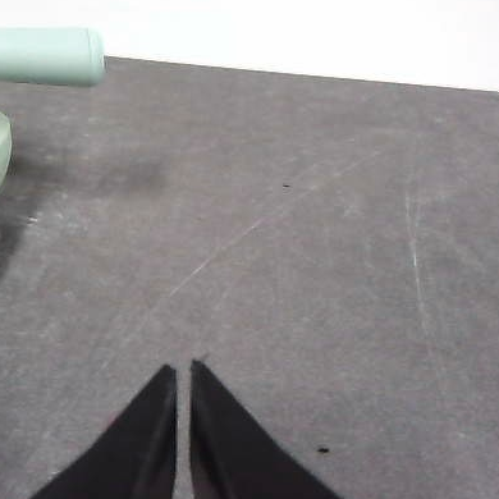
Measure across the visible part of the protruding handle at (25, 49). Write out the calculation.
Physical size ≈ 2.8 cm
Edge pixels: (25, 28), (25, 81)
Size in the image = 81 - 28 = 53 px
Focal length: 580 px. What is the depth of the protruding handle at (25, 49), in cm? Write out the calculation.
Distance from the camera = focal length · physical size / size in the image = 580 · 2.8 / 53 = 30.6 cm
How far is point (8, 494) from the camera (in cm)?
22.0
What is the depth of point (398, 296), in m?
0.34
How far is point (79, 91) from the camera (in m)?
0.58
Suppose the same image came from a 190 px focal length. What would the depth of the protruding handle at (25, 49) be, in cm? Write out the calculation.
Distance from the camera = focal length · physical size / size in the image = 190 · 2.8 / 53 = 10.0 cm
